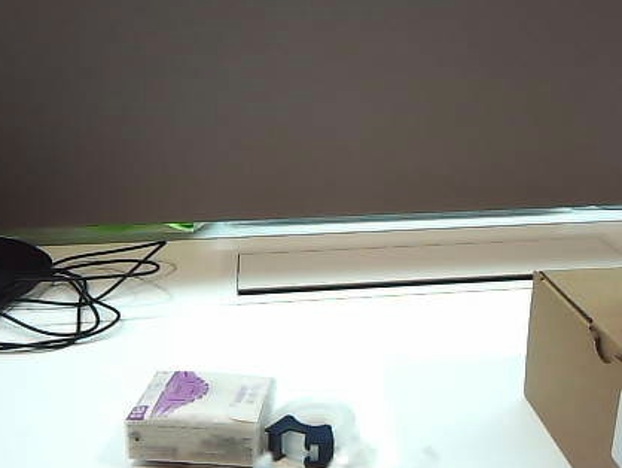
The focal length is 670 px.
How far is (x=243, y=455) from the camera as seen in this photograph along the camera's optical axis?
374mm

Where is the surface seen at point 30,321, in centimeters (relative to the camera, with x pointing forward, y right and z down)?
(54.3, -21.8, 6.8)

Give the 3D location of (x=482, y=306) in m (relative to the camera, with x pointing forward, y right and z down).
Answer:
(0.554, 0.143, 0.060)

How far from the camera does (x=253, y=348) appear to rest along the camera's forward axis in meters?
0.50

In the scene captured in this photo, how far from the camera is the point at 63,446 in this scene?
1.319ft

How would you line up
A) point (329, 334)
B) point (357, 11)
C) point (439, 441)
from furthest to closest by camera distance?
point (357, 11)
point (329, 334)
point (439, 441)

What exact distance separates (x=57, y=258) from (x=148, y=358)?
219 mm

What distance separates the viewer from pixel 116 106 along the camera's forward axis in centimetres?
64.0

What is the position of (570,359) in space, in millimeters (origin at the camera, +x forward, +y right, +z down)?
(366, 143, 69)

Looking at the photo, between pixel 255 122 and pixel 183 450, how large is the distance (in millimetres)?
356

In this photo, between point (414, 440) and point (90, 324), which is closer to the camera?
point (414, 440)

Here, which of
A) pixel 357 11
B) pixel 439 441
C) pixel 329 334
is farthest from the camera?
pixel 357 11

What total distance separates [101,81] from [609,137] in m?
0.51

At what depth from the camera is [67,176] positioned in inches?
26.20

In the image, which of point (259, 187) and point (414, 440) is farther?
point (259, 187)

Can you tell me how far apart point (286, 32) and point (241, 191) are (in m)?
0.16

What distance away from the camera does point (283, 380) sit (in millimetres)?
459

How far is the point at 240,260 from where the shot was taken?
0.65 metres

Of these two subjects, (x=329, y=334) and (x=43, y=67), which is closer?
(x=329, y=334)

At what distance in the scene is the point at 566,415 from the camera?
0.38 m

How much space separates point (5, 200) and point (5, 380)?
26.0cm

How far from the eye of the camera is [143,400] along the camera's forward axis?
392 millimetres
